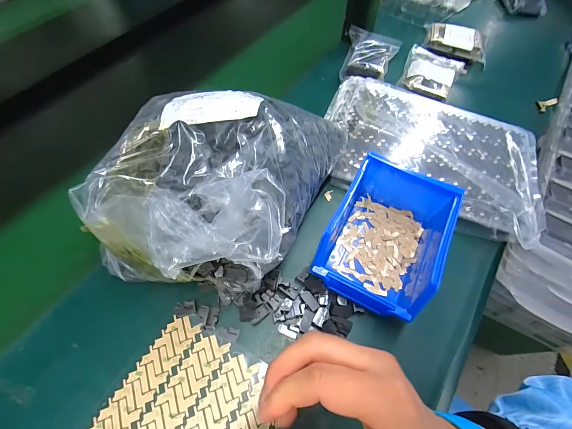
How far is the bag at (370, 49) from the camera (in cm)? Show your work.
Endpoints: (359, 27), (342, 81)
Actual span ≈ 9.1 cm
Span in pixels = √((359 - 342)² + (81 - 27)²) = 57 px
Focal length ≈ 310 px
Distance = focal length · actual span / span in pixels = 310 · 9.1 / 57 = 49.5 cm
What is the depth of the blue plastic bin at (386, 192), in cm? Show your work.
Endpoints: (418, 173), (364, 309)
Actual span ≈ 15.5 cm
Span in pixels = √((418 - 364)² + (309 - 173)²) = 146 px
Distance = focal length · actual span / span in pixels = 310 · 15.5 / 146 = 32.9 cm
